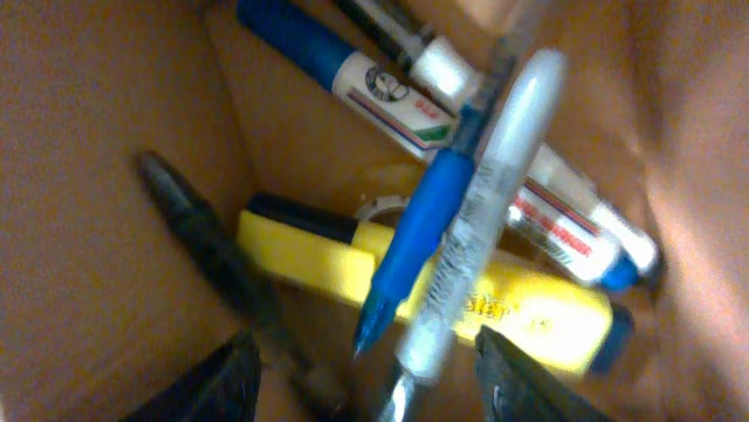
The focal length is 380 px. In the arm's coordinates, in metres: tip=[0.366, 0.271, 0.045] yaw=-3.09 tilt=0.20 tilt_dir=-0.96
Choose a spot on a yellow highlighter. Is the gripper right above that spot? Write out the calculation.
Yellow highlighter: at (318, 247)
Going straight down, the gripper lands at: (374, 327)
Gap right in the image: about -0.018 m
Gap up in the image: about 0.020 m
Image right, in the arm's axes = (cos(yaw), sin(yaw)) = (cos(-3.09), sin(-3.09)) = (-0.999, -0.052)
Image up, in the arm's axes = (-sin(yaw), cos(yaw)) = (0.052, -0.999)
Move = gap right * image right + gap up * image up = -0.018 * (-0.999, -0.052) + 0.020 * (0.052, -0.999) = (0.019, -0.019) m
Target = tip + move = (0.366, 0.271) + (0.019, -0.019) = (0.385, 0.252) m
Distance to move = sqrt(0.019^2 + (-0.019)^2) = 0.027 m
Lined up (within 0.02 m)? 0.027 >= 0.02, so no
